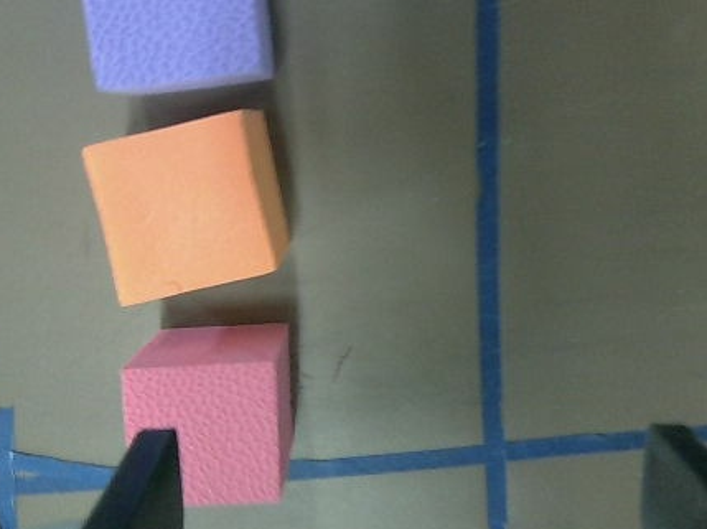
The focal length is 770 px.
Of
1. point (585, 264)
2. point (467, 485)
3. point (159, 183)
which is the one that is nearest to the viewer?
point (159, 183)

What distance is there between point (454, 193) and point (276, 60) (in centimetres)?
9.6

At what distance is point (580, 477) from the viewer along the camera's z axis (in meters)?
0.371

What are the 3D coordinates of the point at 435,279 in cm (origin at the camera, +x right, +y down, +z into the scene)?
(3.7, 0.7, 34.8)

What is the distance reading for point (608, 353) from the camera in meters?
0.357

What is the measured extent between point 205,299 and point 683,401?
22.8 centimetres

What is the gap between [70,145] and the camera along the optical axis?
33.3cm

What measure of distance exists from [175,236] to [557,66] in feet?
0.577

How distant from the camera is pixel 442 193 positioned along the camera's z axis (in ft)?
1.115

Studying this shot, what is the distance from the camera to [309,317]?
351mm

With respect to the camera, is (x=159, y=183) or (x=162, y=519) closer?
(x=162, y=519)

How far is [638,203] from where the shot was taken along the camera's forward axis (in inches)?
13.47

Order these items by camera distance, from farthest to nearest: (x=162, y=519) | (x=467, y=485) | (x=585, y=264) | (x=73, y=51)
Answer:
(x=467, y=485)
(x=585, y=264)
(x=73, y=51)
(x=162, y=519)

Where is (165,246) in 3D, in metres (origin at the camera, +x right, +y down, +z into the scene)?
(-0.069, -0.007, 0.284)

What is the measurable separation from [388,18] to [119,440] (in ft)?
0.743

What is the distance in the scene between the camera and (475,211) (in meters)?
0.342

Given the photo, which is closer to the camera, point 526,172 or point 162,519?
point 162,519

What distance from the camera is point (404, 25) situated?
1.061 ft

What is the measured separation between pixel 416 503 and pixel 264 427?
4.31 inches

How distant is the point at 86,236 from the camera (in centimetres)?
34.1

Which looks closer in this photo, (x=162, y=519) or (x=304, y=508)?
(x=162, y=519)

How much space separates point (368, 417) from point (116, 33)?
0.660 feet

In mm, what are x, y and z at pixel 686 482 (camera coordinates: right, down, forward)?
(54, 35, 125)
